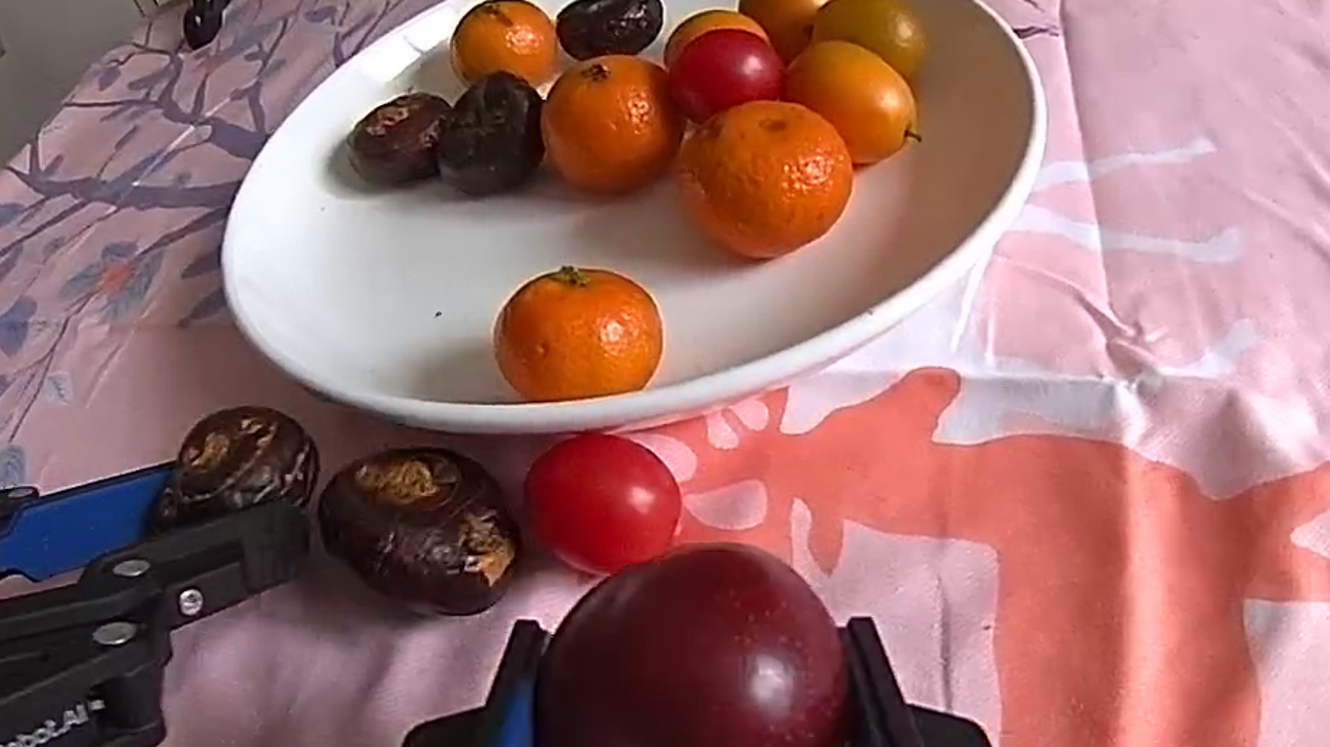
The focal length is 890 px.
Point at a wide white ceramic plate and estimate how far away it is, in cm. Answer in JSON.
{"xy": [371, 296], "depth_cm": 25.7}
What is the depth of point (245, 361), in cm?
25.9
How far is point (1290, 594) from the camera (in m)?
0.152
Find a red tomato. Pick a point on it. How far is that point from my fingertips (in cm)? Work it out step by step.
Where the fingertips would meet: pixel (708, 666), depth ≈ 12.9 cm
Red tomato: pixel (605, 504), depth ≈ 17.8 cm
Forward = object depth − fingertip depth = 17.8 − 12.9 = 4.9 cm
Right of the fingertips ≈ -2.1 cm
Down from the fingertips ≈ -2.0 cm
Straight-line distance = √(forward² + right² + down²) = √(4.9² + (-2.1)² + (-2.0)²) = 5.7 cm
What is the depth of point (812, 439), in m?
0.206
